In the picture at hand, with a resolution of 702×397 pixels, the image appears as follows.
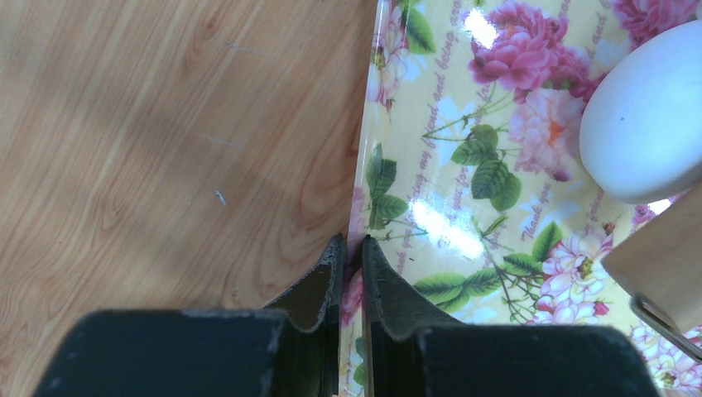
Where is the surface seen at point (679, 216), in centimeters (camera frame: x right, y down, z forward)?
(9.0, 0.4, 9.9)

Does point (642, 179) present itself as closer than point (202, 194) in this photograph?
Yes

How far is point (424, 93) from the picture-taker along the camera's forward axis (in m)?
0.132

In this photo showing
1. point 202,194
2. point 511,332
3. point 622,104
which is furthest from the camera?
point 202,194

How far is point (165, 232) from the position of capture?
0.150 meters

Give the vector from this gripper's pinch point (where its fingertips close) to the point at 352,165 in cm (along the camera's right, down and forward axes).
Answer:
(-0.1, -3.2, -0.6)

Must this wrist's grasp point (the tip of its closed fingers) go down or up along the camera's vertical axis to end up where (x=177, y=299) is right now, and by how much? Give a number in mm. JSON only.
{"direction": "down", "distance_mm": 27}

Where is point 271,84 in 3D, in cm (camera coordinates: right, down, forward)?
(-3.2, -4.4, 13.3)

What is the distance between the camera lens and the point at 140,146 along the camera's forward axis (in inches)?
5.44

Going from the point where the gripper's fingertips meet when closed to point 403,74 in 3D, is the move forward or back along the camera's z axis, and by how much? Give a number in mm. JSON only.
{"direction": "back", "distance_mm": 20}

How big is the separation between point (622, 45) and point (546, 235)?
76mm

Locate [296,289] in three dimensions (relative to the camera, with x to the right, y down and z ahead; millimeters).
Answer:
(-15, 22, 91)

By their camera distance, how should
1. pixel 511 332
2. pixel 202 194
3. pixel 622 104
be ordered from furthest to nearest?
pixel 202 194
pixel 622 104
pixel 511 332

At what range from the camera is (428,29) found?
125 millimetres

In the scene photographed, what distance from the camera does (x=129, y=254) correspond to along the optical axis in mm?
152

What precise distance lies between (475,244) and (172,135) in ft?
0.426

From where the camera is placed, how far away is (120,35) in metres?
0.126

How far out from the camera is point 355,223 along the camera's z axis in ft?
0.461

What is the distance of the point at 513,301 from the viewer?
16.2 centimetres

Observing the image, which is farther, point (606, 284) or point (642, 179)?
point (606, 284)

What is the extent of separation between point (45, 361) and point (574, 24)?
0.268m

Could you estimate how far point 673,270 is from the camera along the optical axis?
95 millimetres

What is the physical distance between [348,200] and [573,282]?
0.108 m

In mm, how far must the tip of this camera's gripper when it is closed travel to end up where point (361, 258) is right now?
33

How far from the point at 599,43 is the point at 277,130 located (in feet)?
0.401

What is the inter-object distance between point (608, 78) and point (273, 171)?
123 mm
